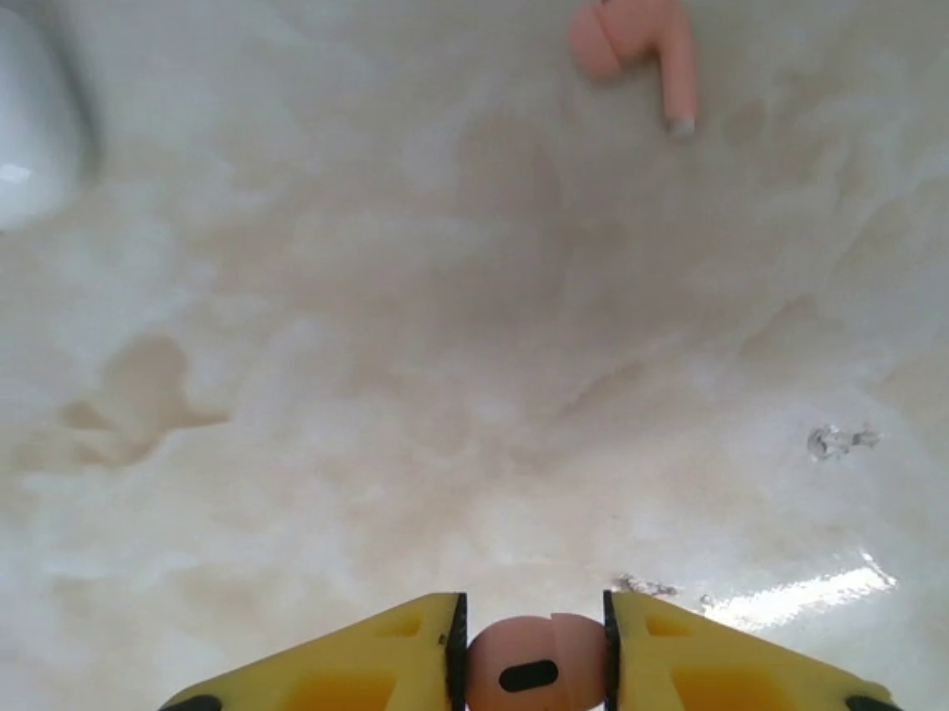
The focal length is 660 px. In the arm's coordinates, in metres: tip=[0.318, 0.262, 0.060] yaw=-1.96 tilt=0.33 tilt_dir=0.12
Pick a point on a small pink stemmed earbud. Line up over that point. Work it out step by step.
Small pink stemmed earbud: at (529, 678)
Where the gripper would land: (536, 627)
Gap right in the image ≈ 0.000 m
Gap up in the image ≈ -0.001 m
Image right, in the arm's axes = (cos(yaw), sin(yaw)) = (cos(-1.96), sin(-1.96)) = (-0.379, -0.925)
Image up, in the arm's axes = (-sin(yaw), cos(yaw)) = (0.925, -0.379)
Move = gap right · image right + gap up · image up = 0.000 · (-0.379, -0.925) + (-0.001) · (0.925, -0.379) = (-0.001, 0.000) m
Goal = tip + move = (0.318, 0.262) + (-0.001, 0.000) = (0.317, 0.262) m
Length of the move = √((-0.001)² + 0.000²) = 0.001 m
Lined up before the move (within 0.02 m)? 0.001 < 0.02, so yes
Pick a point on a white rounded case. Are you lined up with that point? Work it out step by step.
White rounded case: at (25, 115)
Where the gripper would land: (536, 627)
Gap right in the image ≈ -0.112 m
Gap up in the image ≈ 0.084 m
Image right, in the arm's axes = (cos(yaw), sin(yaw)) = (cos(-1.96), sin(-1.96)) = (-0.379, -0.925)
Image up, in the arm's axes = (-sin(yaw), cos(yaw)) = (0.925, -0.379)
Move = gap right · image right + gap up · image up = -0.112 · (-0.379, -0.925) + 0.084 · (0.925, -0.379) = (0.120, 0.072) m
Goal = tip + move = (0.318, 0.262) + (0.120, 0.072) = (0.438, 0.334) m
Length of the move = √(0.120² + 0.072²) = 0.140 m
Lined up (within 0.02 m)? 0.140 ≥ 0.02, so no
